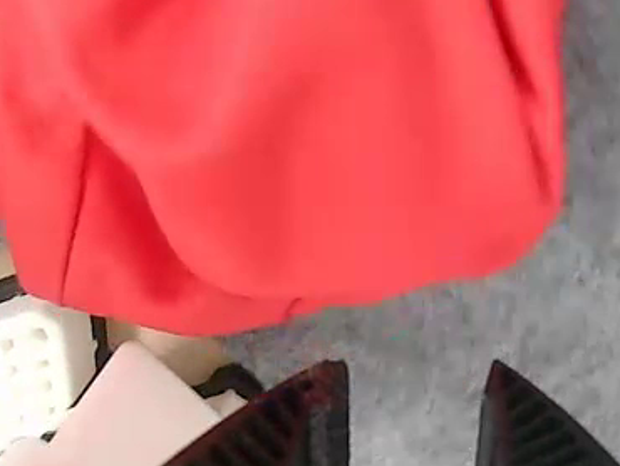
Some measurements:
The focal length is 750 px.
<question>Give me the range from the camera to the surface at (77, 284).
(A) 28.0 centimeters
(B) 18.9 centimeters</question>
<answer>(B)</answer>
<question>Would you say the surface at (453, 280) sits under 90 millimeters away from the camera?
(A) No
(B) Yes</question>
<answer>(A)</answer>
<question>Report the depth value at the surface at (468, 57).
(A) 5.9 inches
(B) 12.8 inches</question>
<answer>(A)</answer>
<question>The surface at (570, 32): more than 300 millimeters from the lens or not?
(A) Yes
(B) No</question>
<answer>(B)</answer>
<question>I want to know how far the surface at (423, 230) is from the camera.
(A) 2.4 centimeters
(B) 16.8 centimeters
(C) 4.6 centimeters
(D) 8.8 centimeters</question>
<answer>(B)</answer>
